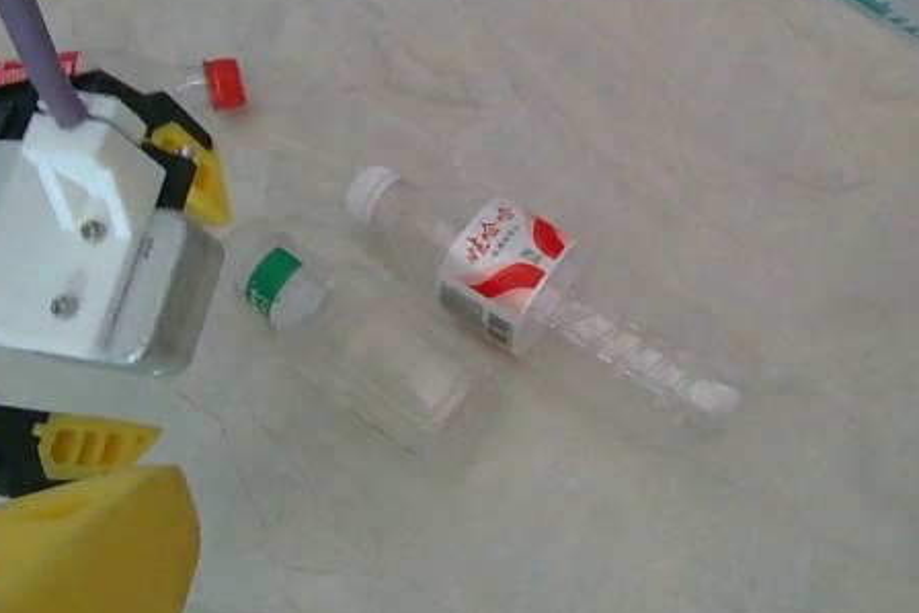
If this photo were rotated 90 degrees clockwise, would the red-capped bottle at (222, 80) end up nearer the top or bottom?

top

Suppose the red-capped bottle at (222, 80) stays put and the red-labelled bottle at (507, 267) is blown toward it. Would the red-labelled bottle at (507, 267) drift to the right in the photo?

no

